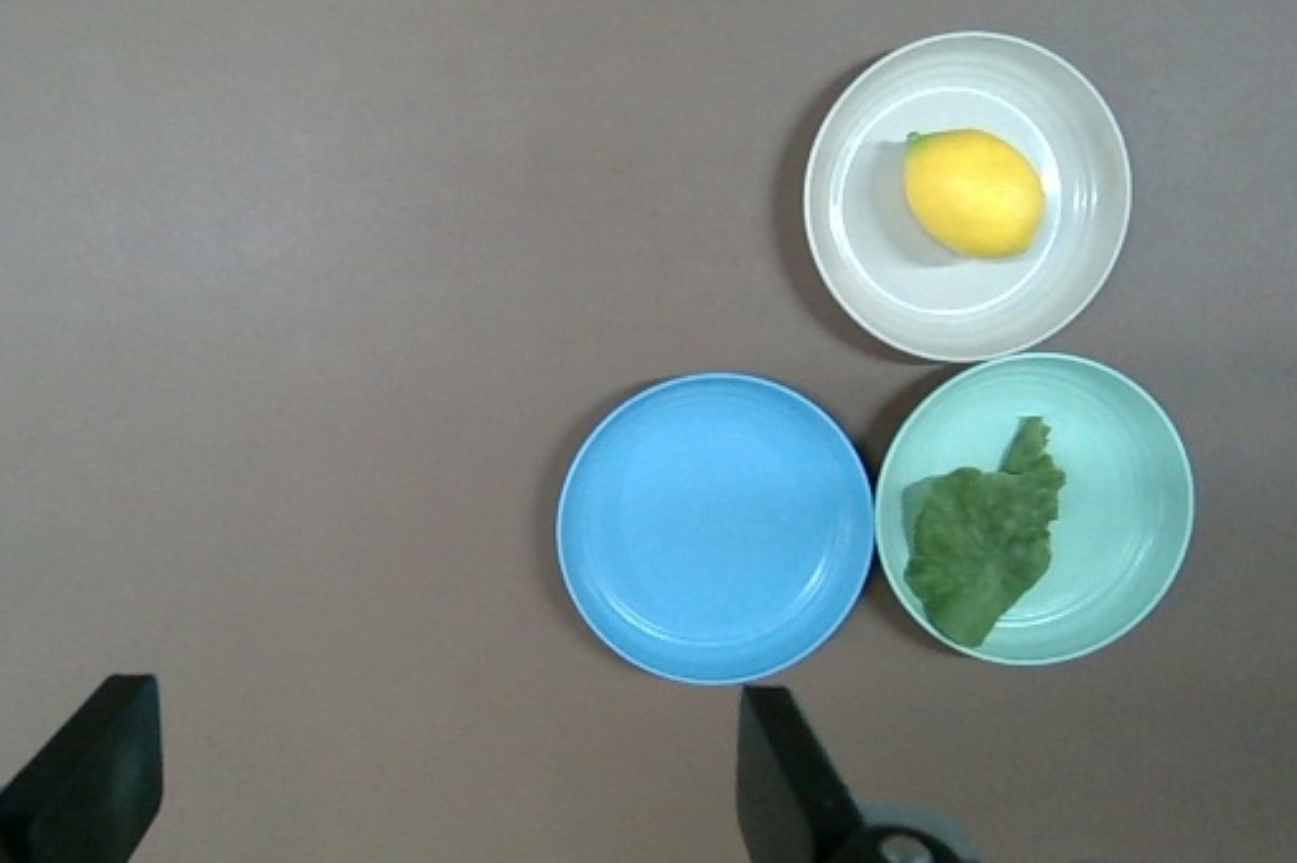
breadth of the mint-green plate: 7.7 in
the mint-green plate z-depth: 24.6 in
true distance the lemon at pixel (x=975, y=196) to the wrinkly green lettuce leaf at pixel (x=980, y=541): 8.7 in
